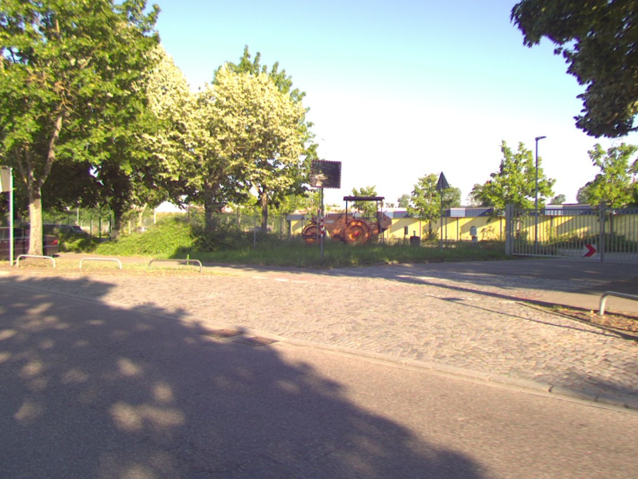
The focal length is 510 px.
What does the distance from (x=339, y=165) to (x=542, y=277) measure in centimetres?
710

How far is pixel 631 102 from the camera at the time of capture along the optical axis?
1048 centimetres

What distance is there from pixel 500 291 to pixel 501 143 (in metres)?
33.7

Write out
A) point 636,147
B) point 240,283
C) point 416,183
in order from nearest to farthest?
point 240,283, point 636,147, point 416,183

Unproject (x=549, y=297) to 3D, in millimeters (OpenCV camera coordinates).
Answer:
(4658, 1139, 10325)

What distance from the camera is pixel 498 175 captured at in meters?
41.9

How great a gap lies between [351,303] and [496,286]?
4.37 m

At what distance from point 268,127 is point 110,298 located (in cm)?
1807

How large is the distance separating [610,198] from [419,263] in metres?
19.2

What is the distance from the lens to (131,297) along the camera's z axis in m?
11.5

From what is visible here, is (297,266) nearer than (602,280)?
No

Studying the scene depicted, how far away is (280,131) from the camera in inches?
984

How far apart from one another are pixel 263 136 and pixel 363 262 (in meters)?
13.1

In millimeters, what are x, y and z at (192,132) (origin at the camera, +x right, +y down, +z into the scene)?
(-6167, -5070, 24373)

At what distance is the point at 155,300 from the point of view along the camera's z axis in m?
11.0

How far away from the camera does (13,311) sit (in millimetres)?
9618

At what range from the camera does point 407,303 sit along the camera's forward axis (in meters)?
9.92

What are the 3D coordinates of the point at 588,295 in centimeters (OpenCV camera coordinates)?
(546, 110, 1034)

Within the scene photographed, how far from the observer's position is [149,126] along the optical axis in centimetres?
2009

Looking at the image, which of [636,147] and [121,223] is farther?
[636,147]

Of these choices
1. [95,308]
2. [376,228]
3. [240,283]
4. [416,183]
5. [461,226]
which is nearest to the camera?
[95,308]

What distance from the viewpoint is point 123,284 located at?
1409 cm
